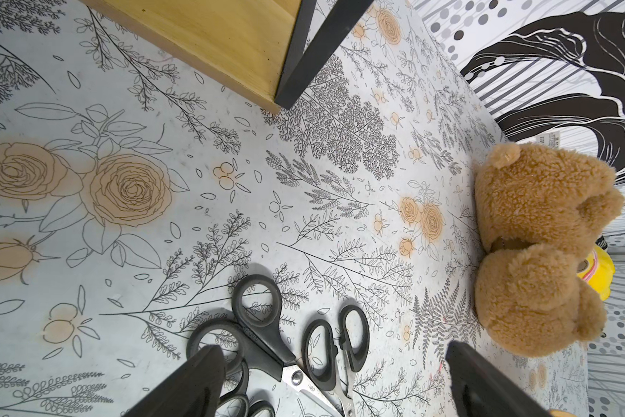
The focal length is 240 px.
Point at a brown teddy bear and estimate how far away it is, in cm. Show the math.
Pixel: (547, 198)
Edges: (524, 355), (556, 149)
Size in the image = sqrt((556 - 524)^2 + (355 - 149)^2) = 208 px
Actual size ≈ 21.9 cm
Depth = focal length * actual size / size in the image = 240 * 21.9 / 208 = 25.3 cm
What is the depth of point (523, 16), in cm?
31.6
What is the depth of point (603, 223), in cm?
28.7
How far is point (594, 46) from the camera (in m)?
0.319
